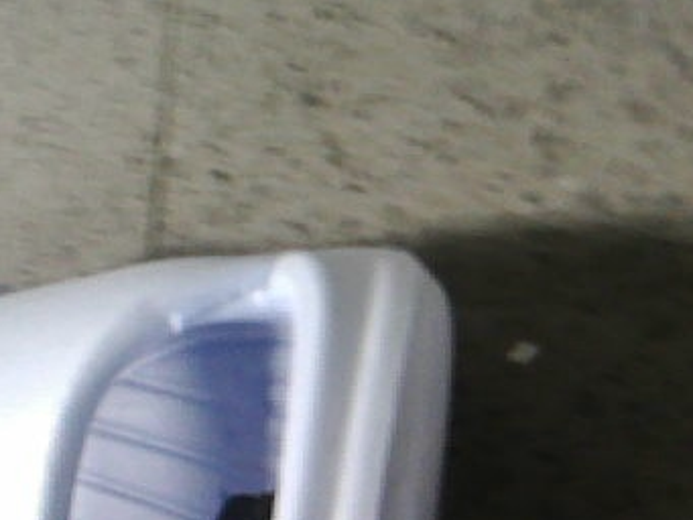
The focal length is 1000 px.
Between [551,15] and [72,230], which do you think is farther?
[72,230]

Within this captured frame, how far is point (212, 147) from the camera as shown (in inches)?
8.01

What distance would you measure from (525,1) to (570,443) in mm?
68

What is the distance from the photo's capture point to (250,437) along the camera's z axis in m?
0.141

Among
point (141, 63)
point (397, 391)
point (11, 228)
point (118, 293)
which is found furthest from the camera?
point (11, 228)

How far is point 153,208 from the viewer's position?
0.213 metres

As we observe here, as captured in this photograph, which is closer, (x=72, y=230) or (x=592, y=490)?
(x=592, y=490)

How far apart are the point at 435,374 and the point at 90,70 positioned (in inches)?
6.65

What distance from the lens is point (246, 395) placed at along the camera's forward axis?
140 mm

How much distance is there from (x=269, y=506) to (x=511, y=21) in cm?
9.0

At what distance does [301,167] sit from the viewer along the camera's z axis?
18.5 centimetres

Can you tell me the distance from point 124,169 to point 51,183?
0.029m

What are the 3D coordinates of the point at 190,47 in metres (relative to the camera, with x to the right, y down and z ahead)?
(-0.033, -0.045, 0.215)

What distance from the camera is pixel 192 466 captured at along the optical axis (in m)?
0.150

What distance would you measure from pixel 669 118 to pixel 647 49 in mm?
11

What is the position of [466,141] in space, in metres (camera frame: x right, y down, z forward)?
(0.019, -0.019, 0.161)

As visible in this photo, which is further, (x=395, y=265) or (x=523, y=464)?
(x=523, y=464)

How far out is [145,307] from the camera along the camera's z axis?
0.375 ft

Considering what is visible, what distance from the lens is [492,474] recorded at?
5.75 inches

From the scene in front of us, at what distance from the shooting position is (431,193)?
164mm

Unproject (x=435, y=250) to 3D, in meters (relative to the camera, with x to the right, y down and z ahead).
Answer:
(0.014, -0.001, 0.161)

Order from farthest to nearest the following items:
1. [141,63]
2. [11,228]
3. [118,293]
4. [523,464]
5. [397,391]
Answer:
[11,228], [141,63], [523,464], [118,293], [397,391]
